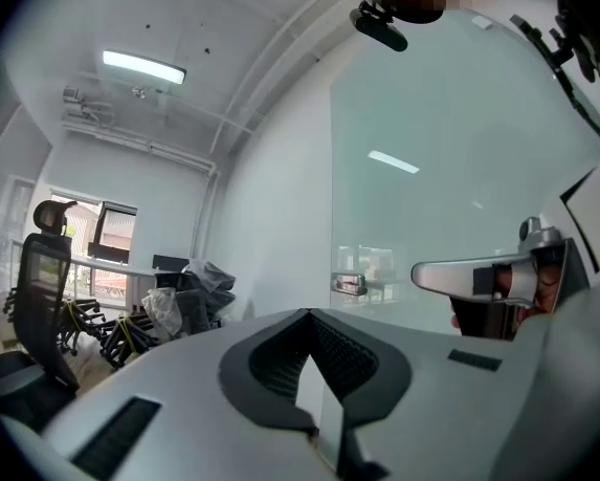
does the camera sit more than 60cm from point x=183, y=328
=> Yes.
does the camera sit more than 200cm from point x=178, y=293
=> No.
does the camera sit more than 200cm from point x=227, y=291
=> No.
does the camera sit more than 100cm from point x=357, y=204
=> No.
does the camera sit more than 100cm from point x=191, y=181
=> Yes.
does the camera sit more than 220cm from point x=182, y=312
=> No.
Is point x=256, y=200 less than 94cm from the camera?
=> No.
